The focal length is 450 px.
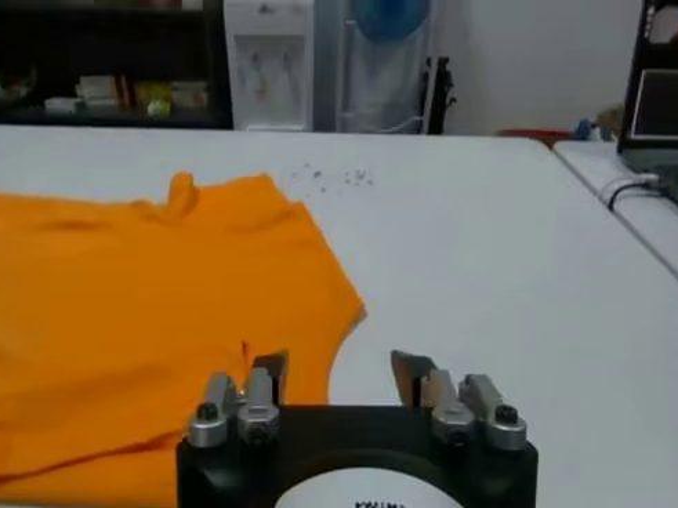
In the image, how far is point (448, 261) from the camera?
0.428 meters

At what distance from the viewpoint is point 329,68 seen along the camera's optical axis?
1916 millimetres

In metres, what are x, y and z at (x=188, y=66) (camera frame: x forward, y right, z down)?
(1.881, -0.638, -0.790)

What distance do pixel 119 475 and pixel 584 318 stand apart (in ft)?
1.150

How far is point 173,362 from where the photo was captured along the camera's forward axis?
305mm

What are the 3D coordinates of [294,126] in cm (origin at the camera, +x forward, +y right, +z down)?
(169.3, -16.8, -47.8)

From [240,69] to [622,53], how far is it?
5.151ft

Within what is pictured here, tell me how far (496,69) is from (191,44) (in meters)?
1.285

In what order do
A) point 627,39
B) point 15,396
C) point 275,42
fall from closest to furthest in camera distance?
point 15,396
point 275,42
point 627,39

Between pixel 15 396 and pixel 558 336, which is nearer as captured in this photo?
pixel 15 396

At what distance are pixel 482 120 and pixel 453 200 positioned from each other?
170.5 centimetres

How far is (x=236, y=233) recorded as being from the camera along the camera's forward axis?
1.474ft

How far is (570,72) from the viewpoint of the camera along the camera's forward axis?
6.417 ft

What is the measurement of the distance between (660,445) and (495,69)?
6.401 feet

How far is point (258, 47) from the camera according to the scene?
1525 mm

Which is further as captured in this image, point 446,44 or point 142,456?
point 446,44

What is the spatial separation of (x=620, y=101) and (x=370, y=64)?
1.114 metres

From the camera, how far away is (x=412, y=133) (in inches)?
72.24

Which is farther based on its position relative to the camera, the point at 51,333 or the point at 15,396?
the point at 51,333

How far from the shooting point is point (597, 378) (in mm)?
318

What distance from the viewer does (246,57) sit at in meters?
1.541

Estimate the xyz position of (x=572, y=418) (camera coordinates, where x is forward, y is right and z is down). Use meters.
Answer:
(0.290, 0.147, 0.104)

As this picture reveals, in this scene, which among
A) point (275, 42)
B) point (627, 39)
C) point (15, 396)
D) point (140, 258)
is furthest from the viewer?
point (627, 39)
